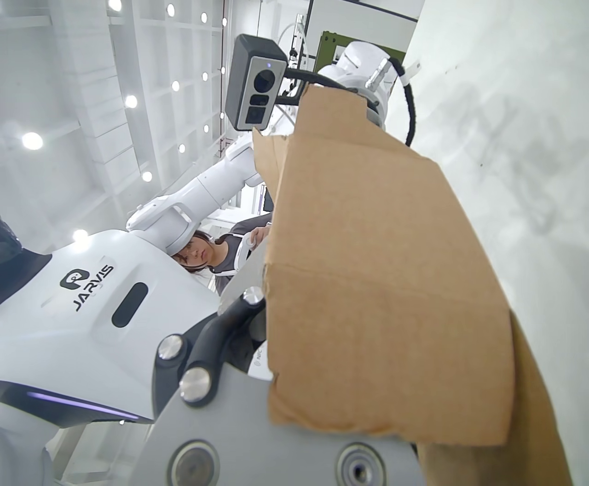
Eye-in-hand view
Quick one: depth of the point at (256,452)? Roughly 0.046 m from the viewpoint.
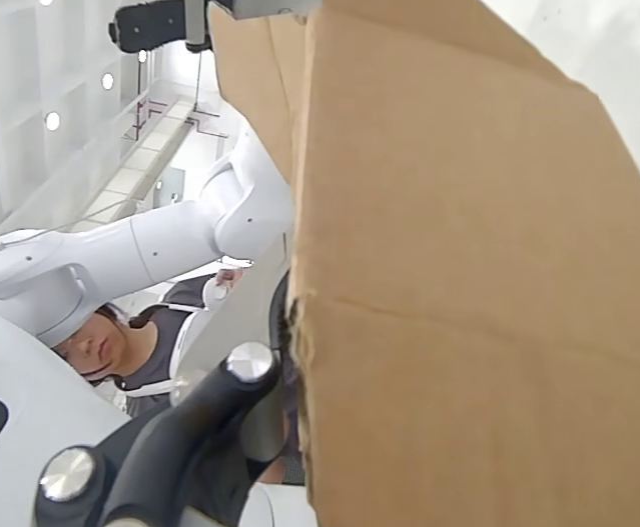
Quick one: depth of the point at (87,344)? Roughly 0.944 m from the viewpoint.
